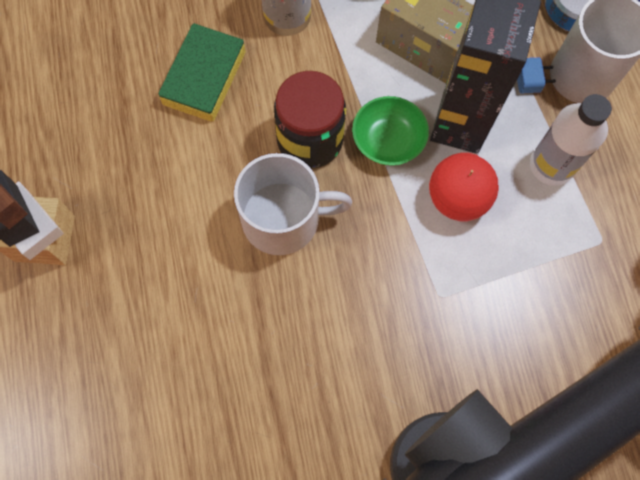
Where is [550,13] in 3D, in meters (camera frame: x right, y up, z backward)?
(0.292, 0.287, -0.937)

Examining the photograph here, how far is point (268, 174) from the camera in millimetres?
837

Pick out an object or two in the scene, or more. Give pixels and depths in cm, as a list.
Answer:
- box [424, 32]: 85.1 cm
- mug [282, 203]: 86.2 cm

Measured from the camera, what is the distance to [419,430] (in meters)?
0.756

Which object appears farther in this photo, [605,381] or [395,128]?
[395,128]

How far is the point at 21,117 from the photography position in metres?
0.896

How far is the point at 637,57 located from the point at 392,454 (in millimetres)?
509

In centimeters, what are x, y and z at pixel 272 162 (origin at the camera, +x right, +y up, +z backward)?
(-5.2, 8.5, -80.9)

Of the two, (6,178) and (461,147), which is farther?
(461,147)

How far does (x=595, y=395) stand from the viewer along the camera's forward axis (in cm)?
60.1

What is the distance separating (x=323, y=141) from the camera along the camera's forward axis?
0.809 m

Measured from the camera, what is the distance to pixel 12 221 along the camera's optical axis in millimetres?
711

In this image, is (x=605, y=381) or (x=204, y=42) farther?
(x=204, y=42)

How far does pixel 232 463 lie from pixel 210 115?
0.398m

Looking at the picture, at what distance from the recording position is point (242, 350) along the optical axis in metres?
0.814

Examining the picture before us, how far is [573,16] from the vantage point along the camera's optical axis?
91.0 cm

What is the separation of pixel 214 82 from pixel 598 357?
541 mm

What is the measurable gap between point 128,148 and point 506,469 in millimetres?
571
